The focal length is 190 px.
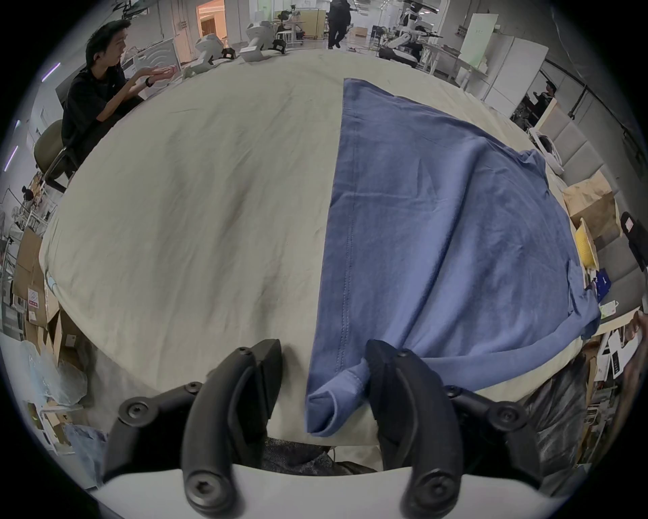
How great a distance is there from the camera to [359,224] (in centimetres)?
16.5

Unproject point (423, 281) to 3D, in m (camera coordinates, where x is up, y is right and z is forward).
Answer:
(-0.018, 0.088, 0.154)

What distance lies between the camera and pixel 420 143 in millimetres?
210

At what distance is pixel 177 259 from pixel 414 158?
272 millimetres

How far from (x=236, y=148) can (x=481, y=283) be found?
296mm

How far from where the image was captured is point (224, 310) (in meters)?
0.123

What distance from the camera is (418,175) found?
0.193 metres

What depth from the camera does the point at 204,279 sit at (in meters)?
0.124

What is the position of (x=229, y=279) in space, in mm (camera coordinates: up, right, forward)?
(-14, -69, 129)

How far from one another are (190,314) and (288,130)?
207 millimetres

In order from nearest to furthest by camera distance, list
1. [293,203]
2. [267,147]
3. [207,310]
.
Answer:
[207,310], [293,203], [267,147]

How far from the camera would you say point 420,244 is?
0.169m

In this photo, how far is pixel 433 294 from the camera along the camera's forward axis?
0.516 feet

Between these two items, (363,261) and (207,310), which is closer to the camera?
(207,310)

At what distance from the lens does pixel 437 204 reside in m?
0.182

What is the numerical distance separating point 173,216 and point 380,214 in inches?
7.54

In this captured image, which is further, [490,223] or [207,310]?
[490,223]
